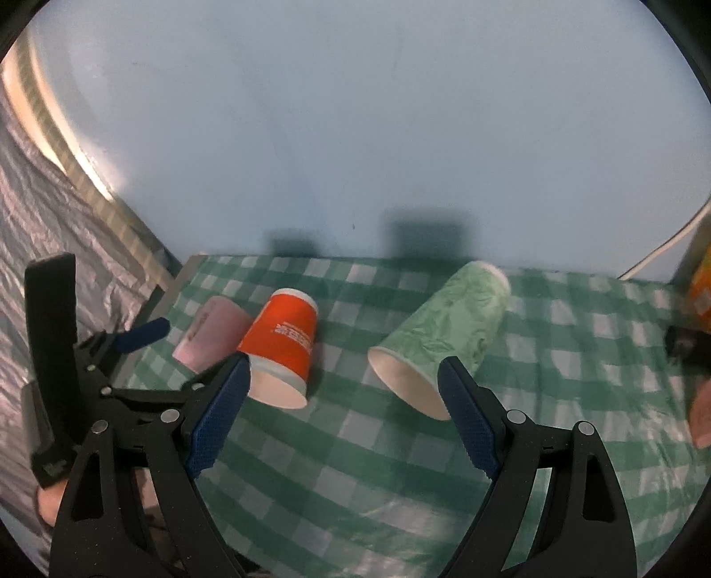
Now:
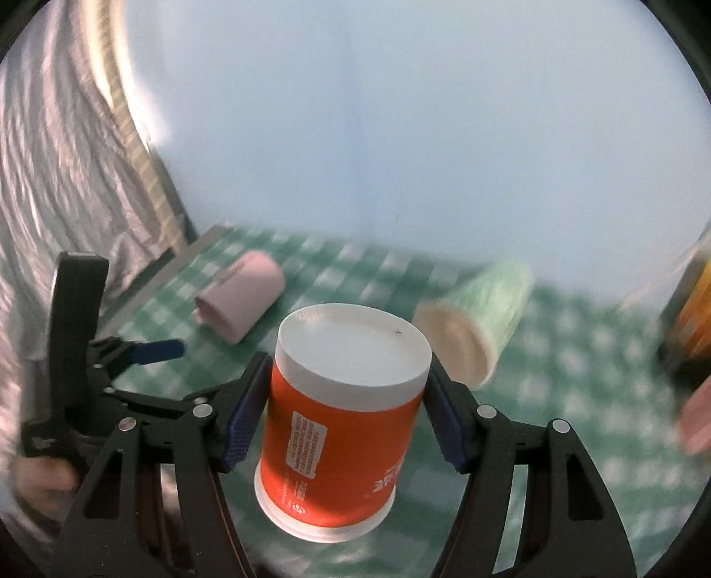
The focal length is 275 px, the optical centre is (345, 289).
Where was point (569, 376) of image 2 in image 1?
[558, 385]
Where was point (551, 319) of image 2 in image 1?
[539, 315]
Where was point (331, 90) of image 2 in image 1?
[246, 110]
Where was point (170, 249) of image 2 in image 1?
[158, 287]
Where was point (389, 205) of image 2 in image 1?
[341, 215]
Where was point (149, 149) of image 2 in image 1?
[113, 198]
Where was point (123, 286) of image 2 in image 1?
[124, 332]
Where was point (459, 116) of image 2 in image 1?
[388, 103]
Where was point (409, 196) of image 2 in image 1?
[358, 203]
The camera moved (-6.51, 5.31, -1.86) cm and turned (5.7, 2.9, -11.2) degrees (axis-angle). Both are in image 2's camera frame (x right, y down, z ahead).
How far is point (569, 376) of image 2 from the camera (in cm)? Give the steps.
Same point in image 1: (558, 385)
Lens distortion: too large to triangulate
Estimated depth: about 20.1 cm
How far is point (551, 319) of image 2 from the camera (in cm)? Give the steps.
Same point in image 1: (539, 315)
Lens distortion: too large to triangulate
Estimated depth: about 25.6 cm
